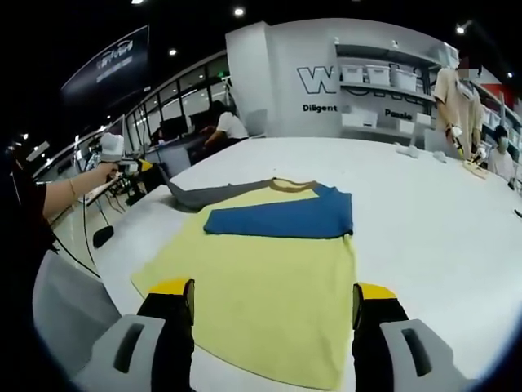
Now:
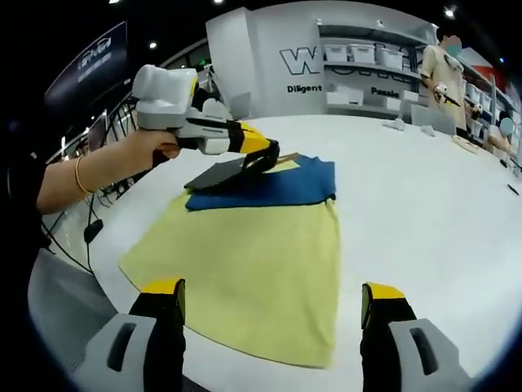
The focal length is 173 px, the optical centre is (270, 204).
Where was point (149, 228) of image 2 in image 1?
[164, 245]
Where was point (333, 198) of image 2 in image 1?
[350, 234]
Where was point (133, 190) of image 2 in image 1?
[147, 201]
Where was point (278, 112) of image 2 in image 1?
[293, 130]
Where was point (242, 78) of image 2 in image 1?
[259, 95]
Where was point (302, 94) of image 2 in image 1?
[317, 113]
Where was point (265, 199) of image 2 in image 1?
[284, 230]
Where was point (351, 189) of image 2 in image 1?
[366, 224]
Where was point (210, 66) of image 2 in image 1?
[228, 78]
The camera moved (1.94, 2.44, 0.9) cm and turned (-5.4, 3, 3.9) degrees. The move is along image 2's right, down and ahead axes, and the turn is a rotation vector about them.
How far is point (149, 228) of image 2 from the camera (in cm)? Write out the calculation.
In image 1: (164, 245)
Lens distortion: too large to triangulate
Depth by eye: about 29.9 cm
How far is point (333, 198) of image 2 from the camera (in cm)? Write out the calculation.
In image 1: (350, 234)
Lens distortion: too large to triangulate
Depth by eye: about 27.1 cm
